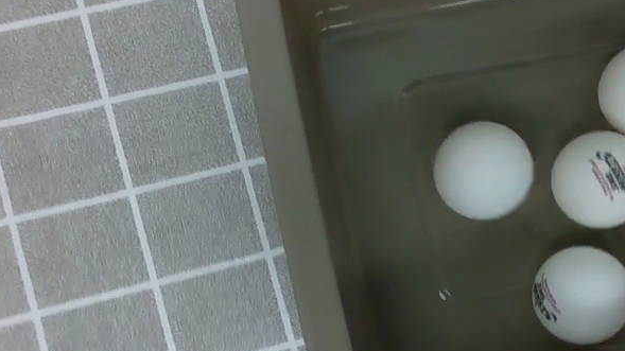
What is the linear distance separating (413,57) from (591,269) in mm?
118

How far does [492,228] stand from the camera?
406 mm

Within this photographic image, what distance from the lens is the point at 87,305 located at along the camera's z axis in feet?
1.266

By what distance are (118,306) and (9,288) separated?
43mm

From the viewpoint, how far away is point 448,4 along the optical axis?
42.0 centimetres

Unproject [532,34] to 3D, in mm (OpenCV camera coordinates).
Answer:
(97, -62, 423)

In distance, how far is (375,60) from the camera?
0.412 m

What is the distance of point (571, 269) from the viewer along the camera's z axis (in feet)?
1.234

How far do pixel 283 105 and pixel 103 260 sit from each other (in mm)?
121

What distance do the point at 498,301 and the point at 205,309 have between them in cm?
12.3

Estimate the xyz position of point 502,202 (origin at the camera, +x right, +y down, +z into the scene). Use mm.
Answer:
(77, 11, 383)

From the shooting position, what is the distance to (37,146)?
394 mm

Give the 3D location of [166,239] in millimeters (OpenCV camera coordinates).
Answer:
(-60, 26, 394)

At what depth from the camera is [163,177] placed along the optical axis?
398mm

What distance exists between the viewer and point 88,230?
391 mm

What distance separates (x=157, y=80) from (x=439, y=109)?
0.120 metres

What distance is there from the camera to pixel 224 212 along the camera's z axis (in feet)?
1.306

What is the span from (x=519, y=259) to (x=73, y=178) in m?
0.188
